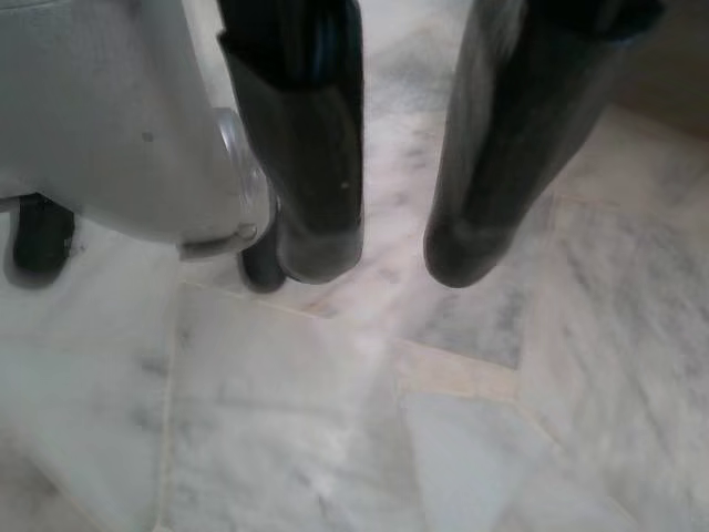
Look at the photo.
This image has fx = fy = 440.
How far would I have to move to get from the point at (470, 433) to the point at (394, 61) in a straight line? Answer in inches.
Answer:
22 inches
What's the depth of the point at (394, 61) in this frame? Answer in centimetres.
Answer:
66 centimetres
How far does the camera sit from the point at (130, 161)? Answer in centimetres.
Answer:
17 centimetres
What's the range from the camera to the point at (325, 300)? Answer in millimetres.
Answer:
616 millimetres
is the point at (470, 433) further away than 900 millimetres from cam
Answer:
no
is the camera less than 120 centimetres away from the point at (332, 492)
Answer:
yes
